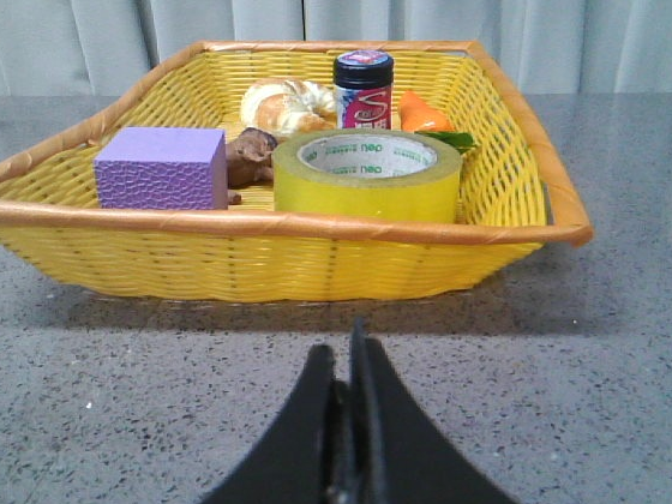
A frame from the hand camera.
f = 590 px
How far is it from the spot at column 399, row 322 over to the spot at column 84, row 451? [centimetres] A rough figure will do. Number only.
15
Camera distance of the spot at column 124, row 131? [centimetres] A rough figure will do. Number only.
35
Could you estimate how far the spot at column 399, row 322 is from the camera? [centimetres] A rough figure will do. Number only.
29
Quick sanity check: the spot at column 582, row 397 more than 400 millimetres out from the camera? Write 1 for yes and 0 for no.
0
